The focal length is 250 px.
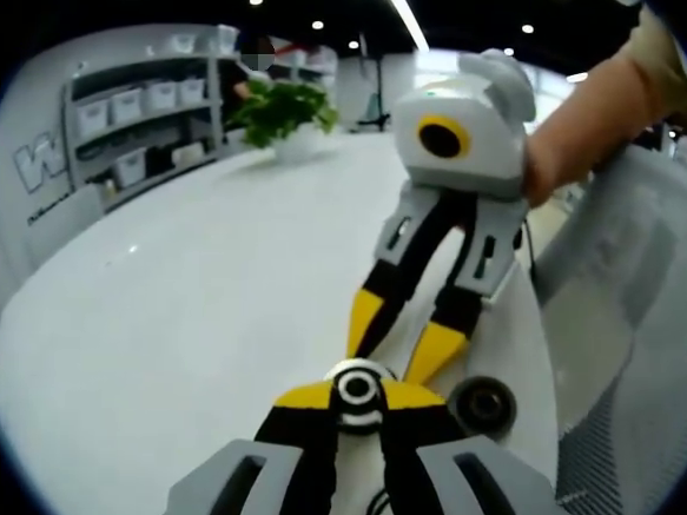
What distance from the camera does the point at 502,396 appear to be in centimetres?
10.1

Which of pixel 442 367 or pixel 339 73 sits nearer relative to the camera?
pixel 442 367

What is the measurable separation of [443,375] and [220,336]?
0.549ft

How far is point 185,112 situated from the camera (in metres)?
1.810

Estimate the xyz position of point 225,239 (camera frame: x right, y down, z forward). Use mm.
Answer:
(-164, -25, 322)

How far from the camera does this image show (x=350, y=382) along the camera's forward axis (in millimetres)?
122

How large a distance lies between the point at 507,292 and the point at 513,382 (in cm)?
9.9

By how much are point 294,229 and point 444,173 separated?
0.235 m

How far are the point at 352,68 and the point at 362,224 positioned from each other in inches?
185.75

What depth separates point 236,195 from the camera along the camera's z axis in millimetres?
512

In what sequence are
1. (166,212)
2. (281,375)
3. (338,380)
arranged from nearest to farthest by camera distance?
(338,380) → (281,375) → (166,212)

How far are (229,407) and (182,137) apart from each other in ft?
9.378

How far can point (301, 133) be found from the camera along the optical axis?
715mm

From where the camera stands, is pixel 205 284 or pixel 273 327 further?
pixel 205 284

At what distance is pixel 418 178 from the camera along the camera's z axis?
0.507 ft

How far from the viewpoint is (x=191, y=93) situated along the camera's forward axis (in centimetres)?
154.8

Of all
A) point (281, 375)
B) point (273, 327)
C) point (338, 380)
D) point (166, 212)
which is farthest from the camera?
point (166, 212)

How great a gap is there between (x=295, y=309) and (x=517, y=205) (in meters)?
0.179

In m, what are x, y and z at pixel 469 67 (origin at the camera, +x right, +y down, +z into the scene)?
(0.069, -0.107, 0.097)

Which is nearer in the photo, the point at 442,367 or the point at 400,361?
the point at 442,367

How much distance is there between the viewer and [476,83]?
0.296 ft

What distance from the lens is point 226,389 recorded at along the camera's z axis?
0.449ft

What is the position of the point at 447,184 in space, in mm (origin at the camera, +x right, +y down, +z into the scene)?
(65, -46, 143)
